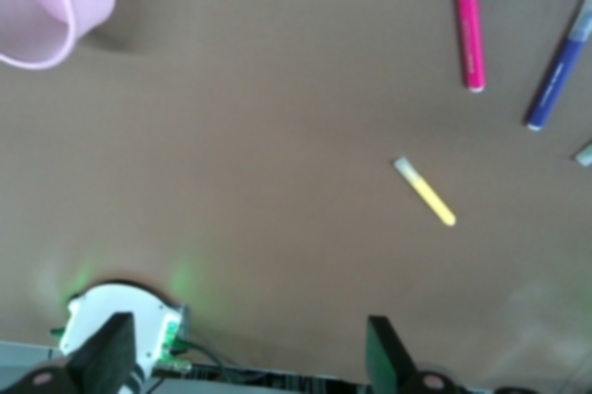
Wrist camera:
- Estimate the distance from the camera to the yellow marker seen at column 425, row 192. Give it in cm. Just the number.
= 49
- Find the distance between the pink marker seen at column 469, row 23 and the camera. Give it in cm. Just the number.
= 36
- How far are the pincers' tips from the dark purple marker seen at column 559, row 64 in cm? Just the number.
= 41
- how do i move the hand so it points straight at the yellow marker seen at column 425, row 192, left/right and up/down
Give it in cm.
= 20 to the right; 3 up
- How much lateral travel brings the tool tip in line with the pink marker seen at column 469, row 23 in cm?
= 19 to the right
